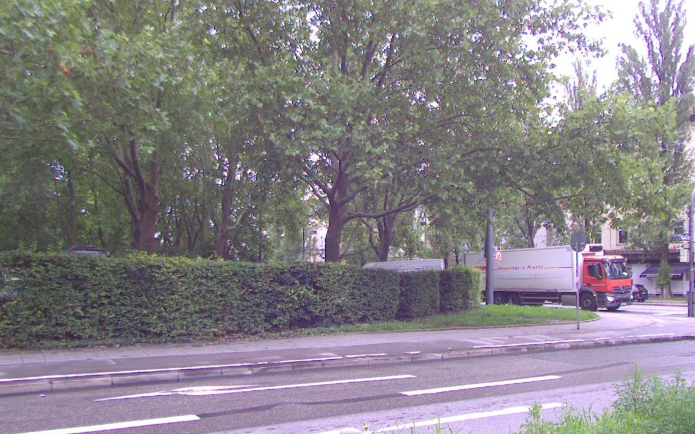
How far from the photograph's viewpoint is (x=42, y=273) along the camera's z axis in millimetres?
11317

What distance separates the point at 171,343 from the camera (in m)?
12.0

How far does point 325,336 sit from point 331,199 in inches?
346

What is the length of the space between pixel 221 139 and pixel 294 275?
20.9ft

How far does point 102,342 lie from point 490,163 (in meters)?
11.6

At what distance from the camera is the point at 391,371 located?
378 inches

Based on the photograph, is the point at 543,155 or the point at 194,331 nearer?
the point at 194,331

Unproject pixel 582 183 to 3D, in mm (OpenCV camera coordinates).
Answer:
(8030, -1092, 20077)

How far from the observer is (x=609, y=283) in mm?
31729

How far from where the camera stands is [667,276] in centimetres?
6226

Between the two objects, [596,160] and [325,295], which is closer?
[325,295]

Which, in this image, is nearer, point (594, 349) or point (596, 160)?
point (594, 349)

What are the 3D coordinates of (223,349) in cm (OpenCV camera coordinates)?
(-244, 250, 1119)

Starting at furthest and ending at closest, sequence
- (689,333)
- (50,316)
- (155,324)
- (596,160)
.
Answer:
(596,160), (689,333), (155,324), (50,316)

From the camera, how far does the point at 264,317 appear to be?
47.5ft

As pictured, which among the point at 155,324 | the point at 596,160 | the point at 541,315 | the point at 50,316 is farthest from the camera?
the point at 541,315

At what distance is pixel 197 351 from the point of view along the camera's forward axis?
35.9 ft

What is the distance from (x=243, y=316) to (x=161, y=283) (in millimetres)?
2183

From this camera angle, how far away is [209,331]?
43.5 feet

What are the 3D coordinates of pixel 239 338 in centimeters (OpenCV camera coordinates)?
(-246, 266, 1306)

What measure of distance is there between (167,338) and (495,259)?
29.0 metres

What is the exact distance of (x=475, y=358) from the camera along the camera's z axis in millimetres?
11302

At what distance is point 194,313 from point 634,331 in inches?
467
